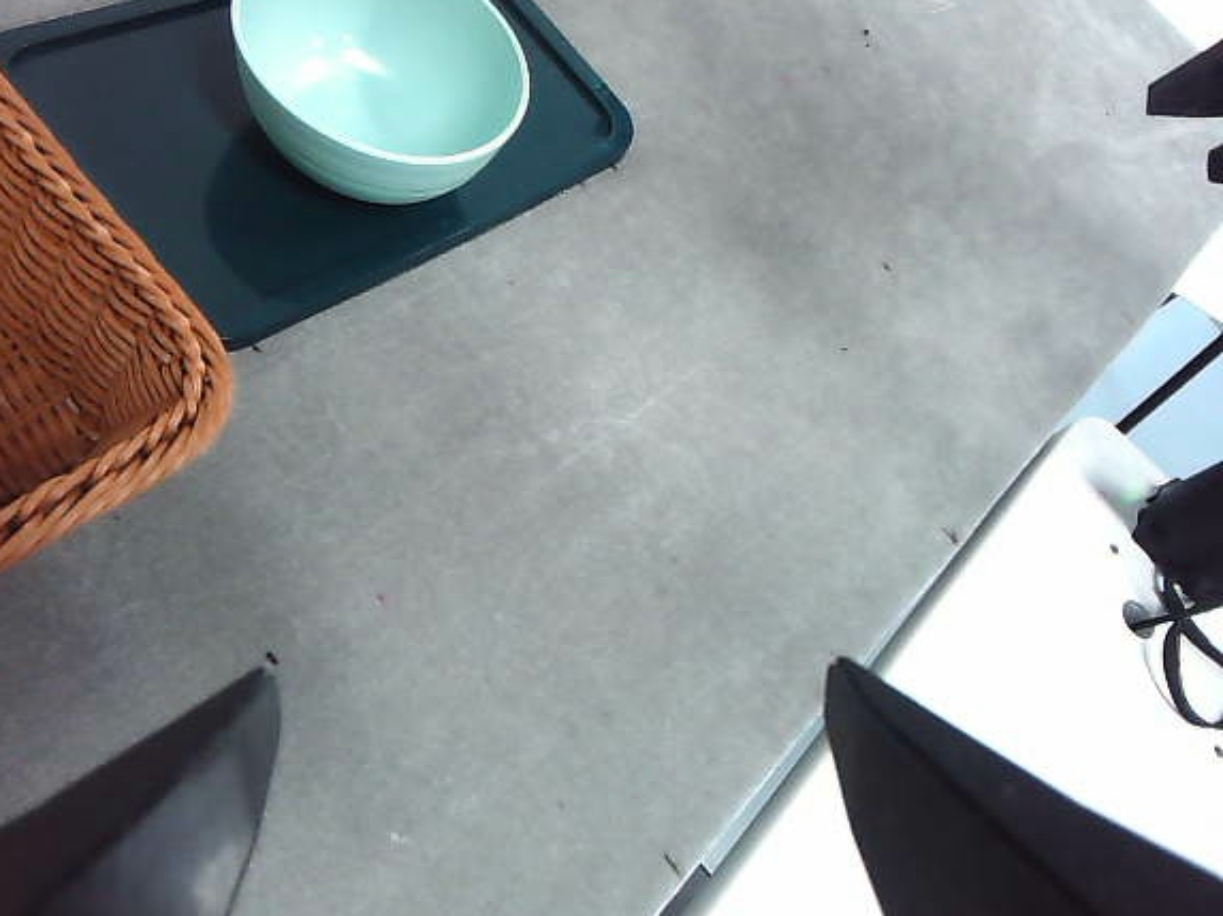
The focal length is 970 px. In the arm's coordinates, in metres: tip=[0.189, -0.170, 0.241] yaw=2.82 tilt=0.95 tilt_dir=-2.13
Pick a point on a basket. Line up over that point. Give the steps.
Basket: pixel (109, 372)
Spot straight below the gripper: (340, 911)
Offset right in the image ≈ -0.097 m
Offset up in the image ≈ 0.153 m
Image right, in the arm's axes = (cos(yaw), sin(yaw)) = (cos(2.82), sin(2.82)) = (-0.949, 0.316)
Image up, in the arm's axes = (-sin(yaw), cos(yaw)) = (-0.316, -0.949)
Move = offset right * image right + offset up * image up = -0.097 * (-0.949, 0.316) + 0.153 * (-0.316, -0.949) = (0.044, -0.176) m
Target = tip + move = (0.189, -0.170) + (0.044, -0.176) = (0.233, -0.346) m
Distance to move = sqrt(0.044^2 + (-0.176)^2) = 0.181 m
Lined up already (within 0.02 m)? 0.181 >= 0.02, so no
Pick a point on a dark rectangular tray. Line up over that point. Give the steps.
Dark rectangular tray: pixel (135, 84)
Spot straight below the gripper: (340, 911)
Offset right in the image ≈ -0.122 m
Offset up in the image ≈ 0.308 m
Image right, in the arm's axes = (cos(yaw), sin(yaw)) = (cos(2.82), sin(2.82)) = (-0.949, 0.316)
Image up, in the arm's axes = (-sin(yaw), cos(yaw)) = (-0.316, -0.949)
Move = offset right * image right + offset up * image up = -0.122 * (-0.949, 0.316) + 0.308 * (-0.316, -0.949) = (0.018, -0.331) m
Target = tip + move = (0.189, -0.170) + (0.018, -0.331) = (0.207, -0.501) m
Distance to move = sqrt(0.018^2 + (-0.331)^2) = 0.331 m
Lined up already (within 0.02 m)? 0.331 >= 0.02, so no
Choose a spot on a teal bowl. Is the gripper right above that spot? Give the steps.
Teal bowl: pixel (385, 77)
Spot straight below the gripper: (340, 911)
Offset right in the image ≈ -0.021 m (as if seen from straight overhead; perspective puts the point's pixel right of the landing spot)
Offset up in the image ≈ 0.349 m
Image right, in the arm's axes = (cos(yaw), sin(yaw)) = (cos(2.82), sin(2.82)) = (-0.949, 0.316)
Image up, in the arm's axes = (-sin(yaw), cos(yaw)) = (-0.316, -0.949)
Move = offset right * image right + offset up * image up = -0.021 * (-0.949, 0.316) + 0.349 * (-0.316, -0.949) = (-0.090, -0.338) m
Target = tip + move = (0.189, -0.170) + (-0.090, -0.338) = (0.099, -0.508) m
Distance to move = sqrt((-0.090)^2 + (-0.338)^2) = 0.350 m
Lined up (within 0.02 m)? 0.350 >= 0.02, so no
